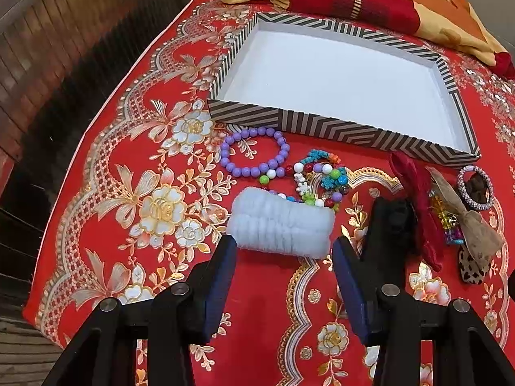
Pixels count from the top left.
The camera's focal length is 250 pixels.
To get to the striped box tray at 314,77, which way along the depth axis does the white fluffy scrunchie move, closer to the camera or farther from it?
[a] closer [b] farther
[b] farther
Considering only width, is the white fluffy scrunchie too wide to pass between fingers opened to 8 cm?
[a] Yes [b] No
[b] No
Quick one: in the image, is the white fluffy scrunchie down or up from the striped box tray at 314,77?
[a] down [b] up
[a] down
